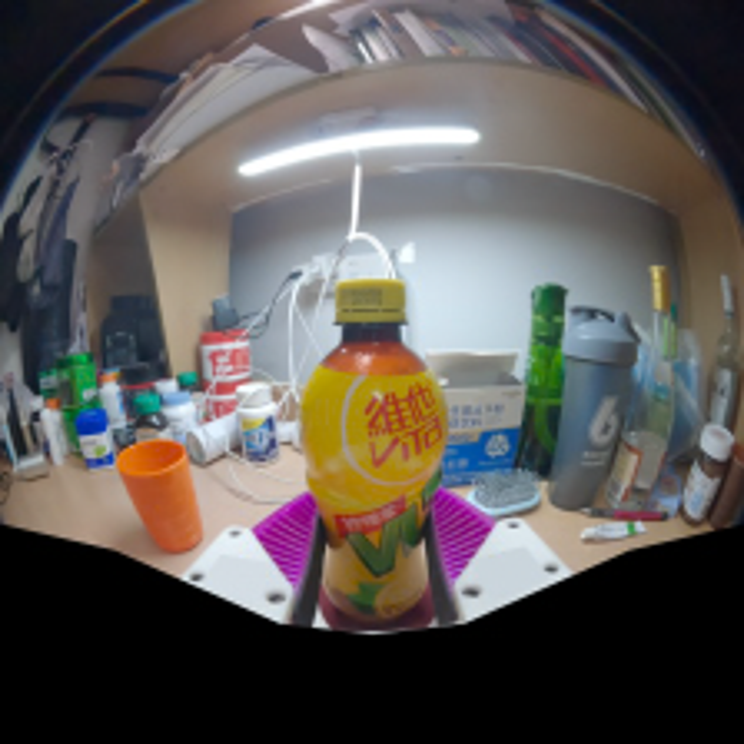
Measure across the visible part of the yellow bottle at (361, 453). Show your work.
True size ≈ 4.5 cm
Edge pixels: (307, 453), (443, 453)
Apparent size = 443 − 307 = 136 px
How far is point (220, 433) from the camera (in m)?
0.380
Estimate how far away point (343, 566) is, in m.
0.106
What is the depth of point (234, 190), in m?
0.421
